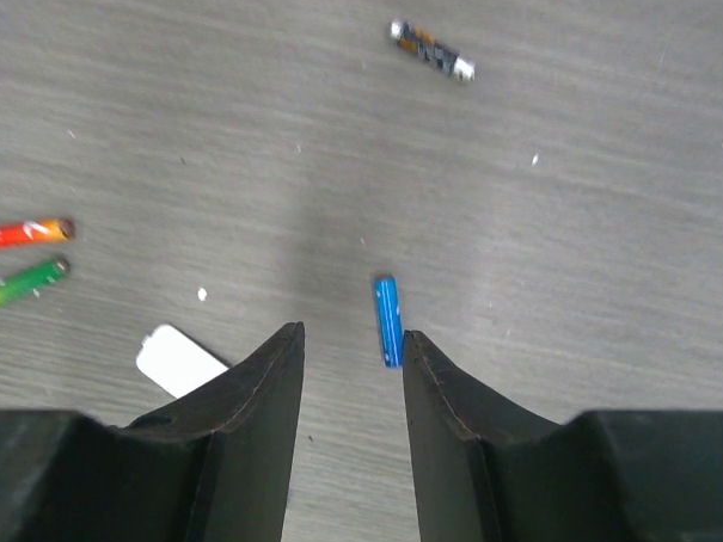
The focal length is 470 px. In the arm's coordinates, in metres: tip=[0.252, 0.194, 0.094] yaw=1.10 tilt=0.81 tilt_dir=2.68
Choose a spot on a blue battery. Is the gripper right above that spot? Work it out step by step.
Blue battery: at (387, 320)
Spot straight below the gripper: (355, 307)
Gap right in the picture ≈ 0.015 m
Gap up in the picture ≈ -0.005 m
Picture right, in the arm's axes = (cos(yaw), sin(yaw)) = (cos(1.10), sin(1.10)) = (0.454, 0.891)
Picture up, in the arm's axes = (-sin(yaw), cos(yaw)) = (-0.891, 0.454)
Move = gap right × picture right + gap up × picture up = 0.015 × (0.454, 0.891) + (-0.005) × (-0.891, 0.454) = (0.011, 0.011) m
Target = tip + move = (0.252, 0.194) + (0.011, 0.011) = (0.263, 0.205) m
Length of the move = √(0.011² + 0.011²) = 0.016 m
Lined up (within 0.02 m)? 0.016 < 0.02, so yes
